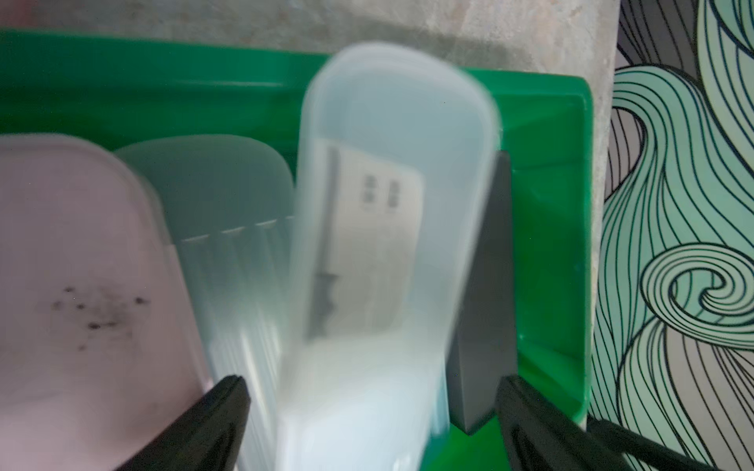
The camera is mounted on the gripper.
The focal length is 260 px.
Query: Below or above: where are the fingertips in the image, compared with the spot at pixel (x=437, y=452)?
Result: above
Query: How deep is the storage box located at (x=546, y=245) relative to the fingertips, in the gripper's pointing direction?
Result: 14.6 centimetres
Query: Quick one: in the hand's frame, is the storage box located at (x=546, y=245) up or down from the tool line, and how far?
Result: 2.5 centimetres down
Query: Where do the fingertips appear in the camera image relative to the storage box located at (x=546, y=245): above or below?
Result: below
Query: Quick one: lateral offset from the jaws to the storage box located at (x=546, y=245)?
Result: 15.6 centimetres to the right
